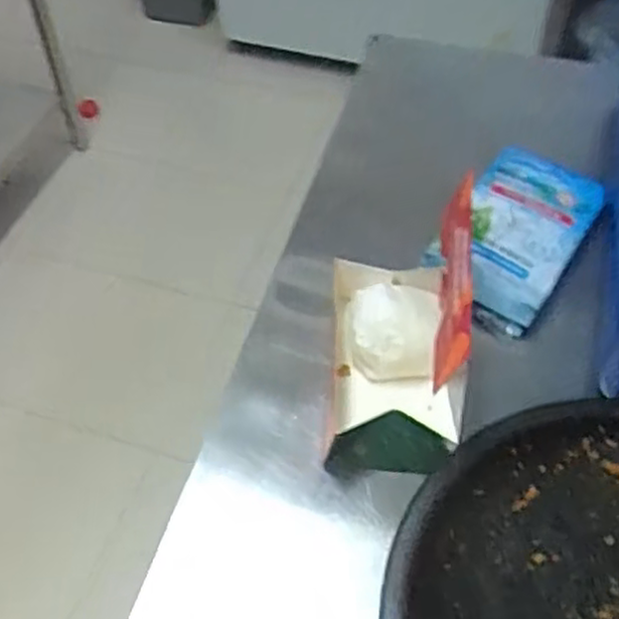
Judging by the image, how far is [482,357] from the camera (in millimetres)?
684

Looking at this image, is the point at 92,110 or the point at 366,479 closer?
the point at 366,479

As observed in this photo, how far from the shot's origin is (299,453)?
0.63 m

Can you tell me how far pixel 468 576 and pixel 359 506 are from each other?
111mm

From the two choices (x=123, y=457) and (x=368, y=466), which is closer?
(x=368, y=466)

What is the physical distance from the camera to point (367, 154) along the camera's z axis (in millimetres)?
1035

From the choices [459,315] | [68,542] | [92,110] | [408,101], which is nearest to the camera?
[459,315]

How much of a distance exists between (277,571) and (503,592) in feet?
0.61

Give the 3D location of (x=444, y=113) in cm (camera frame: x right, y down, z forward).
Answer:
(17.8, -25.8, 101.2)

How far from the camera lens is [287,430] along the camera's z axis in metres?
0.64

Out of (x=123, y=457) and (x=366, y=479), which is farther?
(x=123, y=457)

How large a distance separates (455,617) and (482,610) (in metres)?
0.02

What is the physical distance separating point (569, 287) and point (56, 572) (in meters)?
1.28

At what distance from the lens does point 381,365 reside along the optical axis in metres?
0.64

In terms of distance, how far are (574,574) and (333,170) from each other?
25.55 inches

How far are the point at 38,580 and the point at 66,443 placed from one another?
28.5 centimetres

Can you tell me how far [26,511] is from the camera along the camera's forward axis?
1.59 meters

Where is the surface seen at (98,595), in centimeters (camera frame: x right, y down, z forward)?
(-42.9, 58.3, 153.5)

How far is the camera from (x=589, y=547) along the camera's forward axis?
0.54 metres

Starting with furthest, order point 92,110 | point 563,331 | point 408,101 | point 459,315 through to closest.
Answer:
point 92,110 → point 408,101 → point 563,331 → point 459,315

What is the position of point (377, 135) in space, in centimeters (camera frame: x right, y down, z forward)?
(9.0, -23.0, 101.7)

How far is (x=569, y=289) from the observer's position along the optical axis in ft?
2.26

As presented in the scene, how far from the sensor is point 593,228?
2.383 feet
